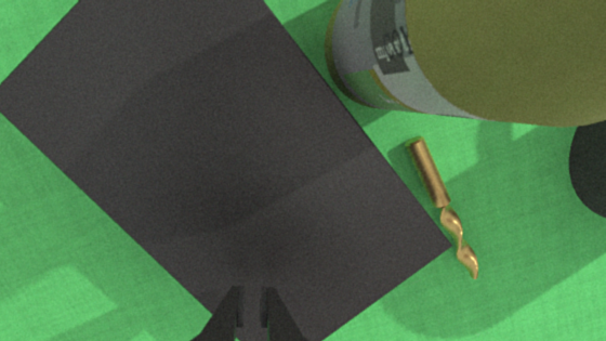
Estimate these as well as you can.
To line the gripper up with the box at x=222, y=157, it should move 0.4 inches left and 1.9 inches up.
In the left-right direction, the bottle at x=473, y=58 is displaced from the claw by 1.5 inches right.
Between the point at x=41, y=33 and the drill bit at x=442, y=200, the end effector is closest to the drill bit at x=442, y=200.
